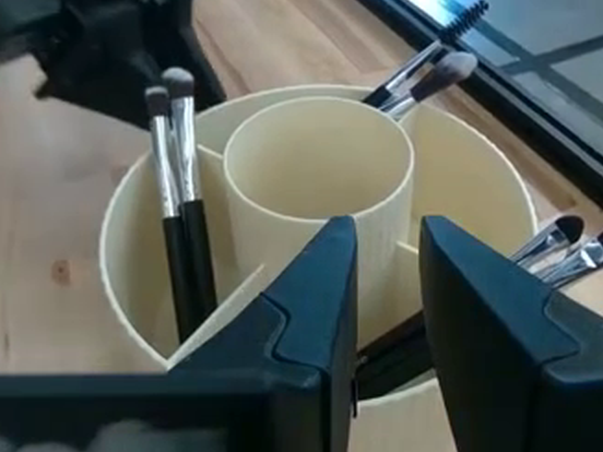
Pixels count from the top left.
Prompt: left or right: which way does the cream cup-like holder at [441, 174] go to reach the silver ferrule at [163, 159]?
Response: left

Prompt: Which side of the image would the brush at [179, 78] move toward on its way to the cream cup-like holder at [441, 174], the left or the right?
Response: right

